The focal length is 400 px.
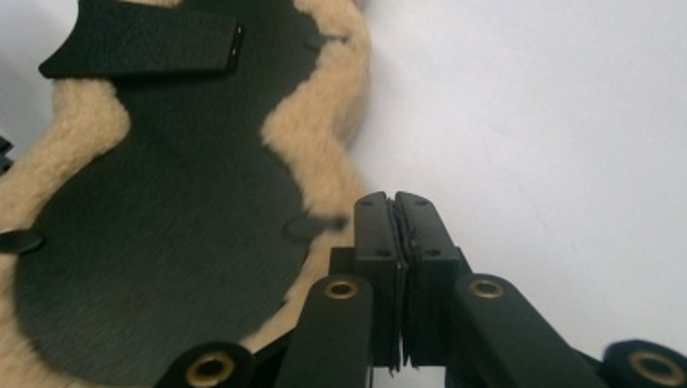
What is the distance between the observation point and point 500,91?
19.1cm

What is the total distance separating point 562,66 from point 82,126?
0.215 metres

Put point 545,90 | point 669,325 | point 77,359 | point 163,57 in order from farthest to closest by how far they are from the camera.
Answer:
1. point 545,90
2. point 163,57
3. point 669,325
4. point 77,359

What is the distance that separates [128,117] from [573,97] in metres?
0.195

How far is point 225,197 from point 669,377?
11.2 centimetres

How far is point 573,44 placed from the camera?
209mm

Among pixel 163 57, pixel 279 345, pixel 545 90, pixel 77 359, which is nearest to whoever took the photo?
pixel 279 345

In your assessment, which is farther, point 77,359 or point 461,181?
point 461,181

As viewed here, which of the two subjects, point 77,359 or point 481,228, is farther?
point 481,228

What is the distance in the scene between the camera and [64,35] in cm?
21.9

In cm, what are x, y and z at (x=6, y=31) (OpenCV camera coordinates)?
(-18.3, -8.8, 22.2)

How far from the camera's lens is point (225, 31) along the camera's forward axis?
169 mm

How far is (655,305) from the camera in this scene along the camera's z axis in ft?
0.444

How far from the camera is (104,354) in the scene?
9.4cm

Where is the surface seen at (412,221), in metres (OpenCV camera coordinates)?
(0.015, 0.006, 0.088)

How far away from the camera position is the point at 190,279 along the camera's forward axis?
0.348ft

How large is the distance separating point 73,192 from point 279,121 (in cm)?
6.8

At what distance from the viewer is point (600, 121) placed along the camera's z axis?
180 millimetres

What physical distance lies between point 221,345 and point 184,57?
136 mm

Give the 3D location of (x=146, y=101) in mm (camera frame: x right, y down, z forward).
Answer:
(-75, -35, 154)

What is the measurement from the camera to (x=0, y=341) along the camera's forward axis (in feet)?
0.364

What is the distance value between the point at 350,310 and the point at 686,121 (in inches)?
8.04
